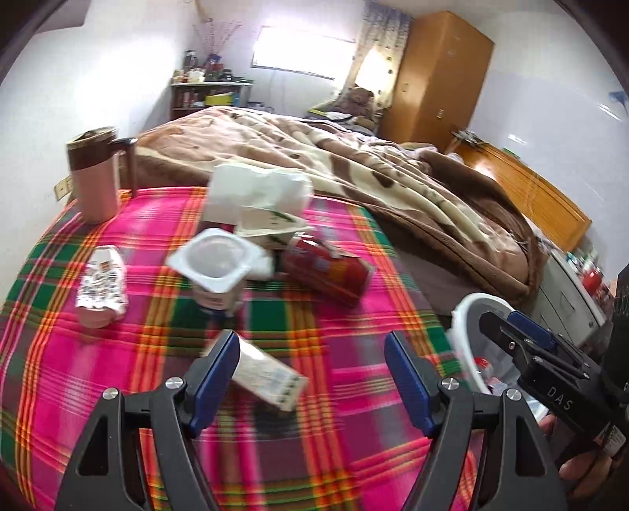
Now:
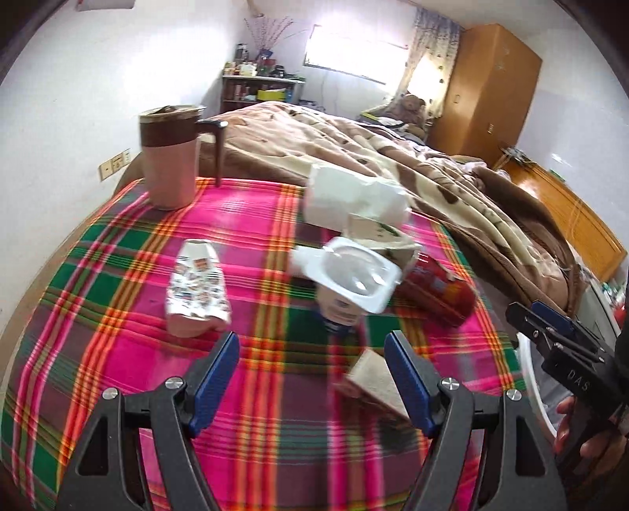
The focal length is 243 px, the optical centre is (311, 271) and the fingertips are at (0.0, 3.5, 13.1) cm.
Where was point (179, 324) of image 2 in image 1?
[86, 317]
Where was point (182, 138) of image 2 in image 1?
[100, 158]
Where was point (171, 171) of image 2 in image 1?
[94, 189]
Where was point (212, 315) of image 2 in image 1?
[105, 306]
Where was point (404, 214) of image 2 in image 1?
[303, 200]
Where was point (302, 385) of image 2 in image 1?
[178, 366]
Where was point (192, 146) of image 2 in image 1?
[110, 165]
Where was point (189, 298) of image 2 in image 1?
[93, 295]
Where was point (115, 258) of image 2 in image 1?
[52, 270]
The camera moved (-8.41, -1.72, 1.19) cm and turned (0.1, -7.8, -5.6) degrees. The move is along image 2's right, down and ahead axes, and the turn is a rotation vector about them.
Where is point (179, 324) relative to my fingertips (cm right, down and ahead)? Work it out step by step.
Same point in image 1: (86, 317)
Lens distortion: too large to triangulate
Estimated depth ~ 15.5 cm
Right of the camera ~ -9.6 cm
Down from the camera ~ 3.9 cm
Offset = (right, down, depth) - fingertips = (-9.6, 3.9, 15.5) - (0.0, 3.5, 13.1) = (-9.6, 0.4, 2.4) cm
Would closing now pinch that exact spot? no
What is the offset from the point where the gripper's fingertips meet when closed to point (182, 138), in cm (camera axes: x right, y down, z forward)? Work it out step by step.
Same point in image 1: (100, 158)
Lens distortion: too large to triangulate
Estimated depth ~ 22.2 cm
Right of the camera ~ -15.0 cm
Down from the camera ~ -15.5 cm
Offset = (right, down, depth) - fingertips = (-15.0, -15.5, 22.2) - (0.0, 3.5, 13.1) = (-15.0, -19.0, 9.1) cm
Would closing now pinch that exact spot? no
